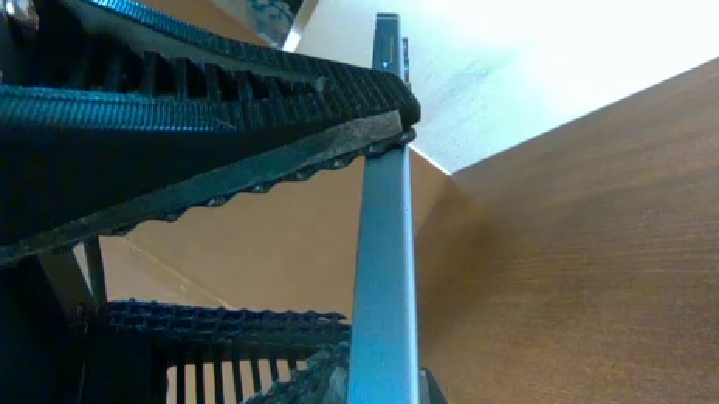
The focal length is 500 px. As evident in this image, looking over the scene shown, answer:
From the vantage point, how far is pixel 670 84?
1.694 ft

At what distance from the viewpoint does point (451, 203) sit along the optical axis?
84.6 centimetres

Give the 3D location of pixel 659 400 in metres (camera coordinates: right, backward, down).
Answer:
(0.190, -0.305, 0.126)

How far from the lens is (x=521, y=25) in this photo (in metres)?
0.565

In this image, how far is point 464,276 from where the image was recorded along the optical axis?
2.118ft

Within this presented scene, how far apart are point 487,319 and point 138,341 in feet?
1.489

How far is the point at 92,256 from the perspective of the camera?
0.451ft

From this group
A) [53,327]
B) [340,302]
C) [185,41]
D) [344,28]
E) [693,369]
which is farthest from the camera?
[340,302]

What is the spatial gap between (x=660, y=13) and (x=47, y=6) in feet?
1.729

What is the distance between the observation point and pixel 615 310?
0.385m

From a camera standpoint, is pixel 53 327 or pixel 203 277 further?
pixel 203 277

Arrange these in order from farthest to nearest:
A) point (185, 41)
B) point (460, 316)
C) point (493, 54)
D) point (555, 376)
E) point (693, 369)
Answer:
point (493, 54) → point (460, 316) → point (555, 376) → point (693, 369) → point (185, 41)

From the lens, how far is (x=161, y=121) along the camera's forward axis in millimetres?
62

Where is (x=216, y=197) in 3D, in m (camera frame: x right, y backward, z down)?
(-0.019, -0.069, -0.001)

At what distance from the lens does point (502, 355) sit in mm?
471

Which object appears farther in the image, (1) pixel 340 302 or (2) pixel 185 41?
(1) pixel 340 302

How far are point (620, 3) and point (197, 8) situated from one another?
0.689 metres

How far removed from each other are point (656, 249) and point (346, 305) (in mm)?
524

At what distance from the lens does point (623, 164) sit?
49.7cm

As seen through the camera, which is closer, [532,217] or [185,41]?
[185,41]

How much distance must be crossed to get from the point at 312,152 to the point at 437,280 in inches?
25.40

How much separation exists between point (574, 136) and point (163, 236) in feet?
1.962

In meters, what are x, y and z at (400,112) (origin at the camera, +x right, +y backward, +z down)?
(0.007, -0.088, -0.016)
